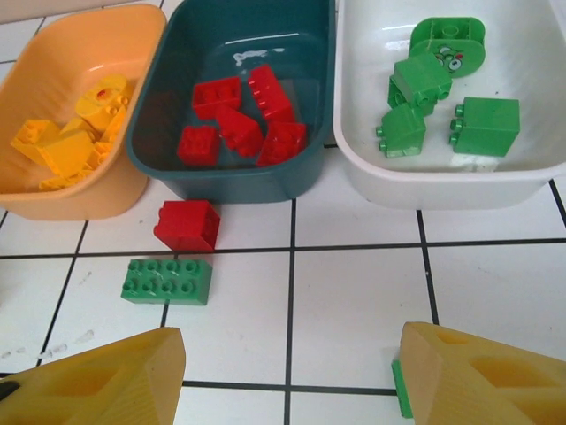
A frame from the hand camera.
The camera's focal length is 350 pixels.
> How long would a straight line from the flat green lego seen at (167,281) to the red lego seen at (187,225) be, in m? A rough figure will do. Number only.
0.04
> What would you say the width of the red lego seen at (187,225) is, in m? A rough figure will do. Number only.
0.05
> what is distance of the white container seen at (371,177) to the camera
I need it in m. A rough figure will do. Number only.
0.23
> How much is the width of the flat green lego seen at (167,281), in m? A rough figure will do. Number only.
0.03
> Not the pixel distance, the real one: how far is the white container seen at (371,177) from the orange container seen at (80,53), in m? A rough figure will do. Number only.
0.39
> Need the closer of the teal container seen at (221,27) and the red lego seen at (187,225) to the camera.
red lego
